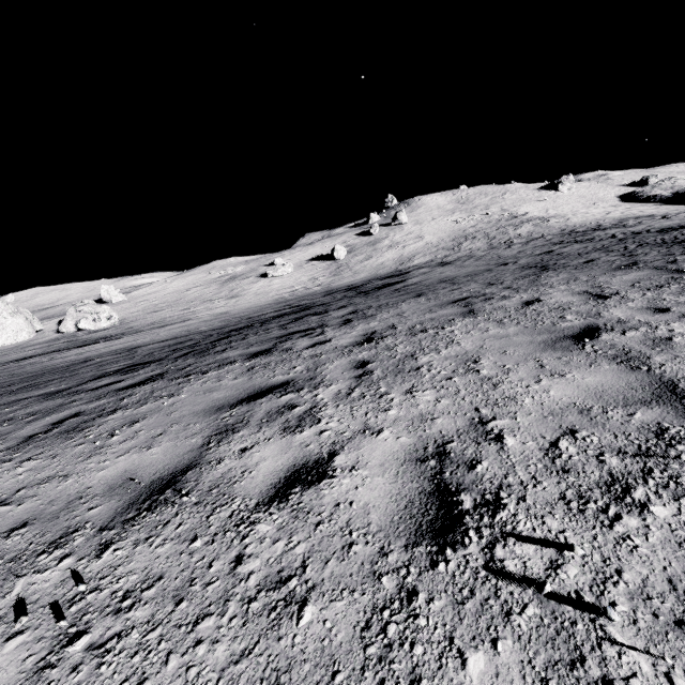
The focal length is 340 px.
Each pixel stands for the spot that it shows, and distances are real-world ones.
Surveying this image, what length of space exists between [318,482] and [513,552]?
4.21 ft

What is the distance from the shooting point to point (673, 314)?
440cm

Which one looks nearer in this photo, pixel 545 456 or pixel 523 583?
pixel 523 583

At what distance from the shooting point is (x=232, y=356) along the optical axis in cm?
680

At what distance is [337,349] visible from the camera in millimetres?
5816

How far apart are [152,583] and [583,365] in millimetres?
3986

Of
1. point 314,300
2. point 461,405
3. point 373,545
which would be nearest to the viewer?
point 373,545

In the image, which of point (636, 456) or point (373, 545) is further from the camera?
point (636, 456)

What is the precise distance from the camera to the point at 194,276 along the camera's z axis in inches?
2191

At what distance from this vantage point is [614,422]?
2.53 m

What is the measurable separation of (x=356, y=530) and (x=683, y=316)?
494 centimetres

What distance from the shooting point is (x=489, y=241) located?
38156mm

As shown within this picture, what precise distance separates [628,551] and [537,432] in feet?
3.34

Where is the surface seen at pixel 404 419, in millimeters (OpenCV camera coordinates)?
(557, 693, 3100)

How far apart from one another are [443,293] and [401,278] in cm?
1308

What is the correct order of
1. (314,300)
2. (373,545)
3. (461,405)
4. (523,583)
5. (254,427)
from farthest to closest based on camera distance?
(314,300)
(254,427)
(461,405)
(373,545)
(523,583)

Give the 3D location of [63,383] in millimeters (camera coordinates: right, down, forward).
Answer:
(-6306, 932, 7746)

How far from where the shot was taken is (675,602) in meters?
1.38

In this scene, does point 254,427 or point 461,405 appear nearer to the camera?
point 461,405

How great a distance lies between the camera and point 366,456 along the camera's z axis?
266cm

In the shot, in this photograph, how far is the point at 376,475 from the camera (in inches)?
95.7

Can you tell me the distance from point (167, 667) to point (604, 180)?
3948 inches

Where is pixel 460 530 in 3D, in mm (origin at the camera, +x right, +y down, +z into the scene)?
(648, 1029, 1877)
